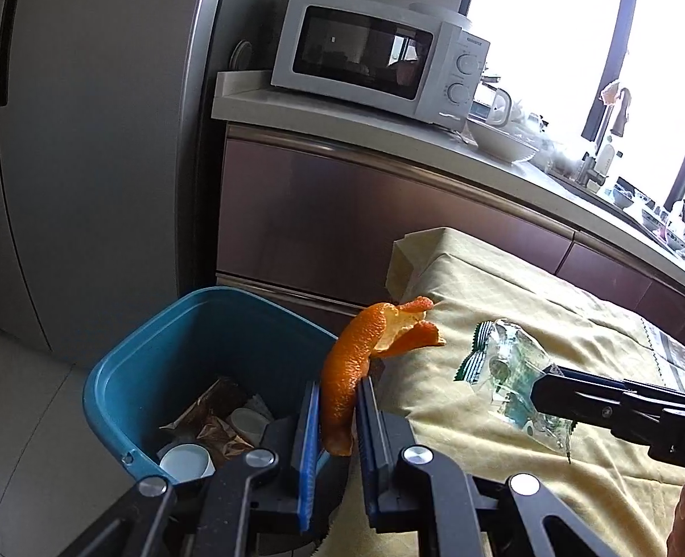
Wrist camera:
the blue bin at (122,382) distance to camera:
247 millimeters
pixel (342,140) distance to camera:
569 millimeters
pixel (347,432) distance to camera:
109 millimeters
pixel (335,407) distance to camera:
111 millimeters
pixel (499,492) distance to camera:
67 millimeters
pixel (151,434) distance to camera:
297 millimeters
